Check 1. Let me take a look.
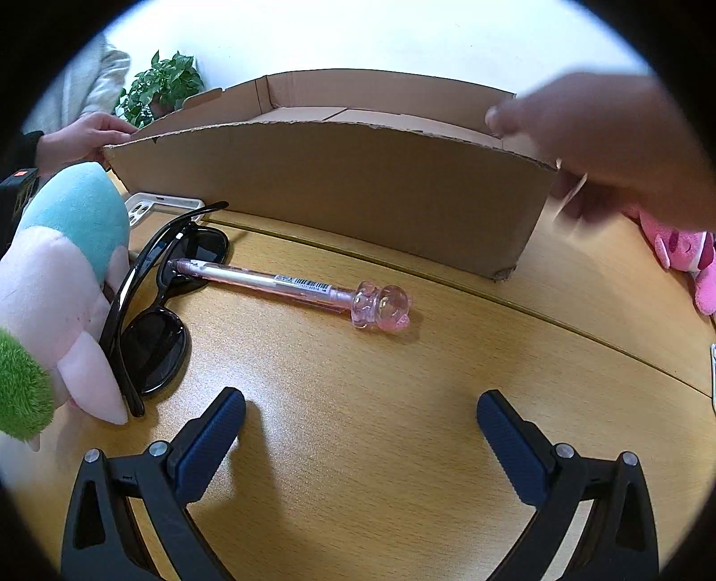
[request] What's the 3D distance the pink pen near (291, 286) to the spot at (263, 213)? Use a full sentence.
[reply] The spot at (263, 213) lies at a distance from the pink pen near (291, 286) of about 7.8 cm.
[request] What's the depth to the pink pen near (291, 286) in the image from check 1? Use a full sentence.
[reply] The distance between the camera and the pink pen near (291, 286) in the image from check 1 comes out to 13.2 cm.
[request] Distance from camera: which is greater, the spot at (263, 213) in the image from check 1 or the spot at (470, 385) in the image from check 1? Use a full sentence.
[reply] When the spot at (263, 213) in the image from check 1 and the spot at (470, 385) in the image from check 1 are compared by camera distance, the farther is the spot at (263, 213) in the image from check 1.
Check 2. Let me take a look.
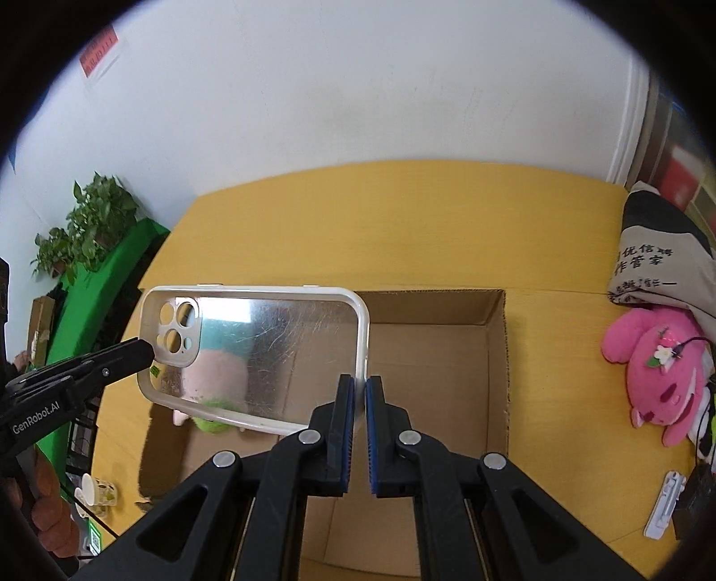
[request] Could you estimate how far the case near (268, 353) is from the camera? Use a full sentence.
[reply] The estimated depth of the case near (268, 353) from the camera is 15.2 cm.
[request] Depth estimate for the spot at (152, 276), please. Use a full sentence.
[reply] The depth of the spot at (152, 276) is 57.3 cm.
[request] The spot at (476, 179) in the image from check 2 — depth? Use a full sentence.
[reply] The spot at (476, 179) in the image from check 2 has a depth from the camera of 50.0 cm.
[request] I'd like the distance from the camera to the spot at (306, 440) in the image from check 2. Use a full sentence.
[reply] The photo places the spot at (306, 440) in the image from check 2 at a depth of 7.6 cm.
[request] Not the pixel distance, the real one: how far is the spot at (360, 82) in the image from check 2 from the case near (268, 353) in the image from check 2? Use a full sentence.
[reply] A string stretched from the spot at (360, 82) in the image from check 2 to the case near (268, 353) in the image from check 2 would measure 57.7 cm.
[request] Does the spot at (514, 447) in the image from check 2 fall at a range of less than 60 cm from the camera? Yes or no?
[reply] yes
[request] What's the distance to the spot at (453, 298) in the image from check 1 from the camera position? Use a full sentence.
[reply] From the lens, the spot at (453, 298) in the image from check 1 is about 13.8 cm away.
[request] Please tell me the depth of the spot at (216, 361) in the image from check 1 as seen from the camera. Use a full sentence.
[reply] The camera is separated from the spot at (216, 361) in the image from check 1 by 11.7 cm.
